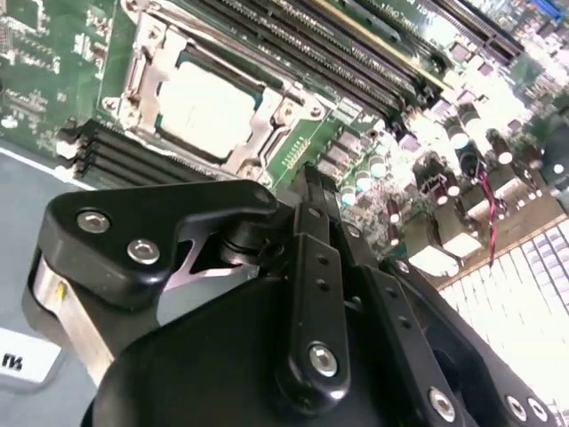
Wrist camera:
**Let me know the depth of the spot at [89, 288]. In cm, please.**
7.0 centimetres

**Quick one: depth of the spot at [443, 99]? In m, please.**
0.146 metres

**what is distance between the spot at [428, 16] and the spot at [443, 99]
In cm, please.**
3.3 centimetres

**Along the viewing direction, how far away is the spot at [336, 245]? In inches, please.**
4.6 inches

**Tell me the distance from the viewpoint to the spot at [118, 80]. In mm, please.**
177 millimetres

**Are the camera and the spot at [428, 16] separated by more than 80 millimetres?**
Yes

